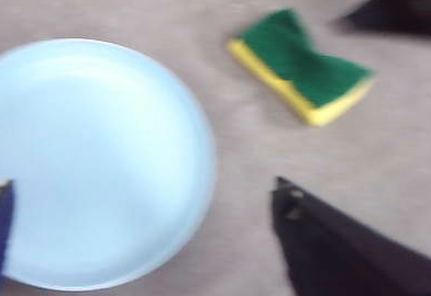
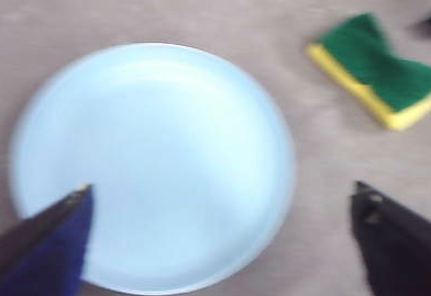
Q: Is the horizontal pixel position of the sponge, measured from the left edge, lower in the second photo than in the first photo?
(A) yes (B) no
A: (B)
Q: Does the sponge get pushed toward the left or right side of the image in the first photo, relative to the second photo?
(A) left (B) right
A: (A)
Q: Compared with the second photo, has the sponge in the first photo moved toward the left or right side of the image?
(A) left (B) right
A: (A)
